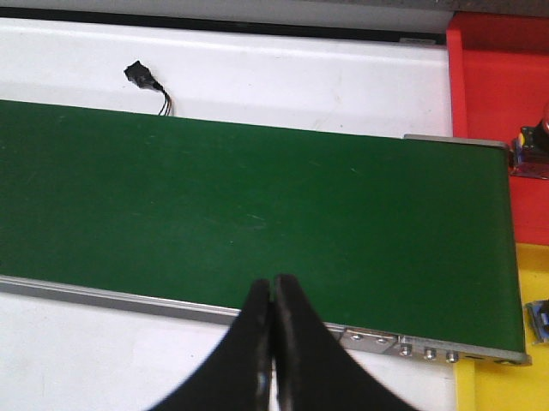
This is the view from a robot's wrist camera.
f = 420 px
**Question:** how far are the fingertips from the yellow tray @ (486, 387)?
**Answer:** Around 27.2cm, I'd say.

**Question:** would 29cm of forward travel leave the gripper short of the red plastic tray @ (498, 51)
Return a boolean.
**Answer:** True

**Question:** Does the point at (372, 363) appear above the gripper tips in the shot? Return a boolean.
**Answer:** False.

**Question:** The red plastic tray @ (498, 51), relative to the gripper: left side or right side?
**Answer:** Should be right.

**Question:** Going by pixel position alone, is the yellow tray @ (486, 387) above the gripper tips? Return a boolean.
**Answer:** False.

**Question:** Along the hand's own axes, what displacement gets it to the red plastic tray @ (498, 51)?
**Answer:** It's 23.4cm right, 5.6cm up and 37.9cm forward.

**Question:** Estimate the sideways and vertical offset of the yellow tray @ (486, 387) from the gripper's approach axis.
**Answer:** Go 15.4cm right and 17.1cm down.

